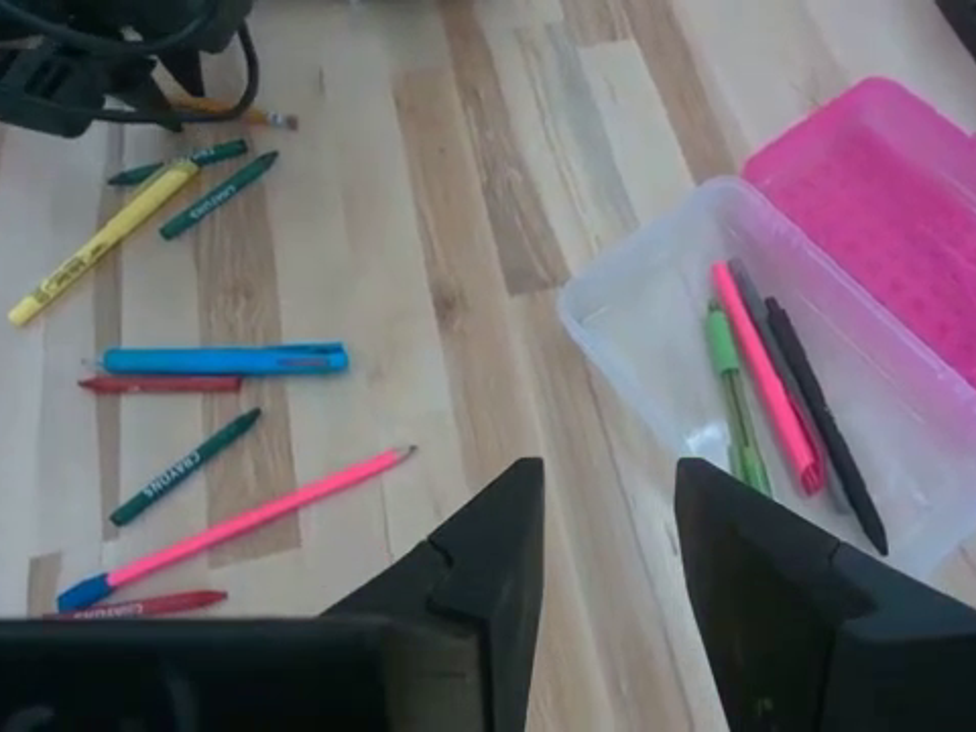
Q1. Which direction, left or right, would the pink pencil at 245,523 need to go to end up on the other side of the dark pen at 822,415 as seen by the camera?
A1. right

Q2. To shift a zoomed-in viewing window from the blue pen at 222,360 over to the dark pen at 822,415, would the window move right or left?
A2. right

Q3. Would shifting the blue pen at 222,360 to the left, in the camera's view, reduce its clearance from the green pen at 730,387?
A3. no

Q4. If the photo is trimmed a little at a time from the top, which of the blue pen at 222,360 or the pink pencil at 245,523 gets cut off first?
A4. the blue pen

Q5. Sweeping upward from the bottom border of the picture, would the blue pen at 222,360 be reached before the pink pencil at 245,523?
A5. no

